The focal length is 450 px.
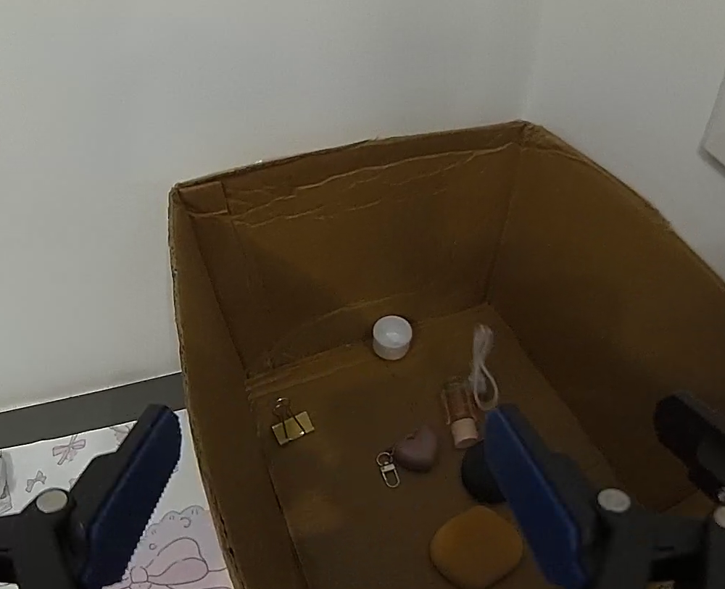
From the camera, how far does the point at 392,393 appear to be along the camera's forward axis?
39.4 cm

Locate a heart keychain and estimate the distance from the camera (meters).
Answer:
(414, 450), 0.338 meters

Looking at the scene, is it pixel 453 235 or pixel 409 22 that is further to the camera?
pixel 453 235

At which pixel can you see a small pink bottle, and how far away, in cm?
[457, 414], 35.8 cm

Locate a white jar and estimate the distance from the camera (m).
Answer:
(392, 336), 0.404 m

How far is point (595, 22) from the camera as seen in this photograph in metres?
0.228

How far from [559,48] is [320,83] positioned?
0.596ft

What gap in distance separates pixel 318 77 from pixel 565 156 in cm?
18.6

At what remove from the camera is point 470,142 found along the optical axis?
0.319 metres

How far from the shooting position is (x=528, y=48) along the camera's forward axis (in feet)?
0.973

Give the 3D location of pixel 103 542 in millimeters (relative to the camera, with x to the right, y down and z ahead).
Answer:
(-46, 46, 62)

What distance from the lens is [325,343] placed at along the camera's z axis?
0.418 metres

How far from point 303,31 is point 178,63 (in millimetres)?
80

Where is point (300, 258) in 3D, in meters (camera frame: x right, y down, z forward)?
(-0.048, -0.028, 0.340)

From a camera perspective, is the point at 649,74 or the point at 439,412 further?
the point at 439,412

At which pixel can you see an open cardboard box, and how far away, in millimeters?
(613, 280), 286 millimeters

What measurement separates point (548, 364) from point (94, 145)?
41.4 cm

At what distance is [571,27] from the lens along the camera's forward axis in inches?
9.87

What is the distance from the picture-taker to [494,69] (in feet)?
0.998

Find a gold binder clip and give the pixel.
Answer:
[292,425]

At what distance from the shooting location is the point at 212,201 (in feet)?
0.891

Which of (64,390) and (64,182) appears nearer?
(64,182)

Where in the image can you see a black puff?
(479,479)
